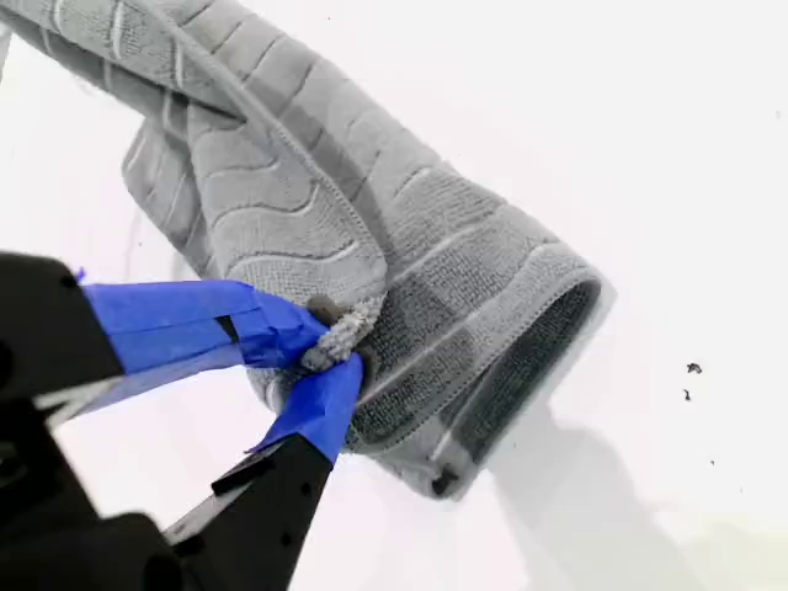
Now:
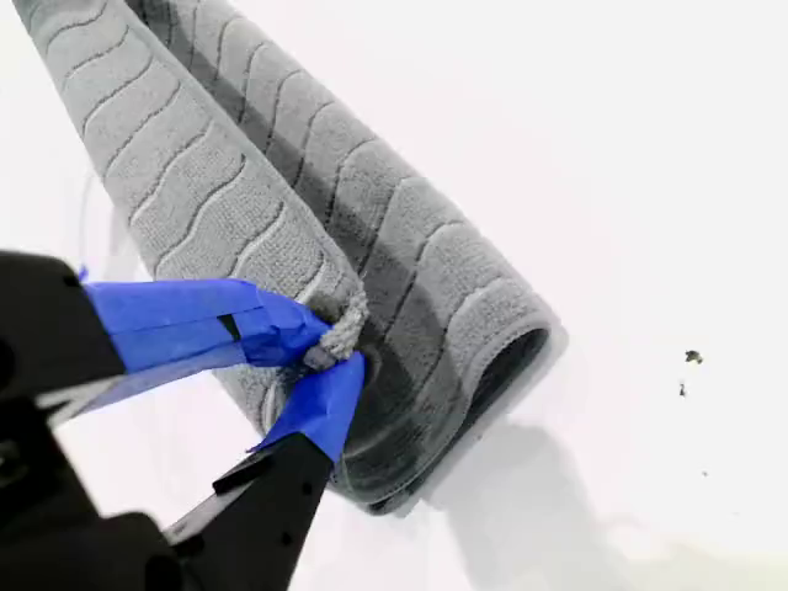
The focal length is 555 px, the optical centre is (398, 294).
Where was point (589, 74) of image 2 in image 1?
[605, 168]
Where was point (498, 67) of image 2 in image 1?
[523, 160]
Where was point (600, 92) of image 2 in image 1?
[616, 184]
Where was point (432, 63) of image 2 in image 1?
[464, 155]
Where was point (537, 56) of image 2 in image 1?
[558, 151]
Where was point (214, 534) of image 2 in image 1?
on the gripper
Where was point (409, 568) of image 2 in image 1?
out of view
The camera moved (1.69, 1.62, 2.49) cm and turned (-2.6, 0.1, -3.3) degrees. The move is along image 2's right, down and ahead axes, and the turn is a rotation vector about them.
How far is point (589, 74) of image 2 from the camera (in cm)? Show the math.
Same point in image 1: (605, 168)
Lens distortion: small
Without the rotation = (605, 168) rotated by (2.6, -0.1, 3.3) degrees = (614, 154)
Parallax in y = 154 − 74 = 80 px
Pixels from centre = 154 − 294 = -140 px
Depth = (focal length × move down − pixels from centre × move ahead) / parallax = (555 × 1.62 − (-140) × 2.49) / 80 = (899.1 − (-348.6)) / 80 = 1247.7 / 80 = 15.6 cm
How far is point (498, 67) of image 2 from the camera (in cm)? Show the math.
Same point in image 1: (523, 160)
Lens distortion: small
Without the rotation = (523, 160) rotated by (2.6, -0.1, 3.3) degrees = (532, 141)
Parallax in y = 141 − 67 = 74 px
Pixels from centre = 141 − 294 = -153 px
Depth = (focal length × move down − pixels from centre × move ahead) / parallax = (555 × 1.62 − (-153) × 2.49) / 74 = (899.1 − (-380.97)) / 74 = 1280.07 / 74 = 17.3 cm
